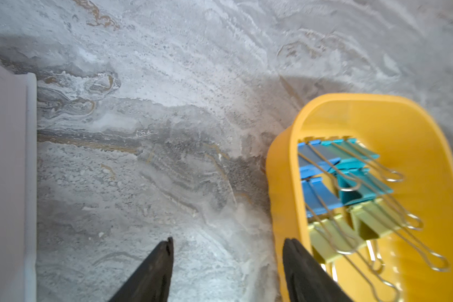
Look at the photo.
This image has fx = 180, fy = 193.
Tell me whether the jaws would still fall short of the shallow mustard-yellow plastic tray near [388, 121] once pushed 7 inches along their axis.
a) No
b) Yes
a
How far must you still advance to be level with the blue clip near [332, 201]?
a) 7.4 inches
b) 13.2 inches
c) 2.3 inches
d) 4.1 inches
c
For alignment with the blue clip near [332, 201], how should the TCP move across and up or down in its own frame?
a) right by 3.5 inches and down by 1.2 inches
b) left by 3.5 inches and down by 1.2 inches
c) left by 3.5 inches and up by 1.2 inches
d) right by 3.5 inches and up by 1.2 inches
a
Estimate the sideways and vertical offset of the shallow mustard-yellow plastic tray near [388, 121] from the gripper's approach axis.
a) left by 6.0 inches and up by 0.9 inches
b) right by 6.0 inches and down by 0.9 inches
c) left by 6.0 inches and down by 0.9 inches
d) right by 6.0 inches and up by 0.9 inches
d
